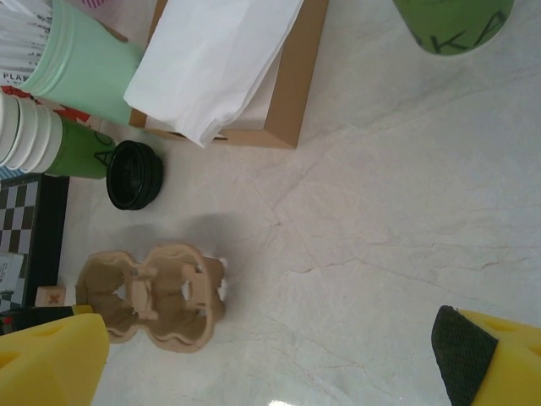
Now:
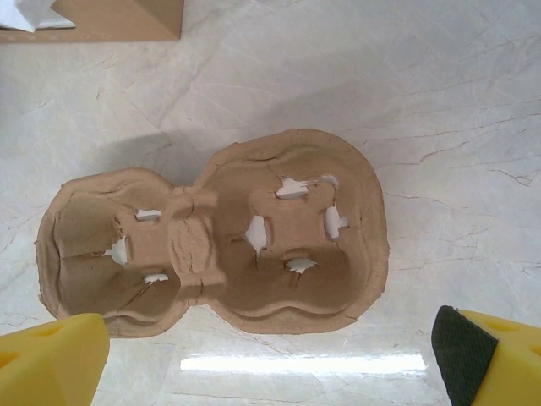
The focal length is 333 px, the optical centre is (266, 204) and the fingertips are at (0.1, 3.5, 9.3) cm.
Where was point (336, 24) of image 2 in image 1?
[415, 148]
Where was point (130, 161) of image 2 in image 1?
[249, 232]
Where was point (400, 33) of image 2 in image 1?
[469, 160]
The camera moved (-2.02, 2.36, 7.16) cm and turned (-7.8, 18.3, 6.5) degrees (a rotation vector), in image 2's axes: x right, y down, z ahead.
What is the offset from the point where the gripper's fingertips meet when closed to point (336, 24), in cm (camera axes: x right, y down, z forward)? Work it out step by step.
In image 1: (415, 148)
Lens distortion: small
Corrected for the turn = (415, 148) rotated by (7.8, -18.3, -6.5) degrees = (294, 96)
Parallax in y = 96 − 24 = 72 px
Pixels from centre = 96 − 204 = -108 px
Depth = (focal length × move down − pixels from centre × move ahead) ÷ parallax = (333 × 2.36 − (-108) × 7.16) ÷ 72 = (785.88 − (-773.28)) ÷ 72 = 1559.16 ÷ 72 = 21.7 cm
Right of the camera = (x − centre x) × depth ÷ focal length = (336 − 266) × 21.7 ÷ 333 = 4.6 cm
Down from the camera = (y − centre y) × depth ÷ focal length = (24 − 204) × 21.7 ÷ 333 = -11.7 cm
Offset = (right, down, depth) − fingertips = (4.6, -11.7, 21.7) − (0.1, 3.5, 9.3) = (4.5, -15.2, 12.4) cm
Between the fingers? no
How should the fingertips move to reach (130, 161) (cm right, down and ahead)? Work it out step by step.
In image 1: (249, 232)
Lens distortion: small
Corrected for the turn = (249, 232) rotated by (7.8, -18.3, -6.5) degrees = (138, 195)
Parallax in y = 195 − 161 = 34 px
Pixels from centre = 195 − 204 = -9 px
Depth = (focal length × move down − pixels from centre × move ahead) ÷ parallax = (333 × 2.36 − (-9) × 7.16) ÷ 34 = (785.88 − (-64.44)) ÷ 34 = 850.32 ÷ 34 = 25.0 cm
Right of the camera = (x − centre x) × depth ÷ focal length = (130 − 266) × 25.0 ÷ 333 = -10.2 cm
Down from the camera = (y − centre y) × depth ÷ focal length = (161 − 204) × 25.0 ÷ 333 = -3.2 cm
Offset = (right, down, depth) − fingertips = (-10.2, -3.2, 25.0) − (0.1, 3.5, 9.3) = (-10.3, -6.7, 15.7) cm
Between the fingers? no
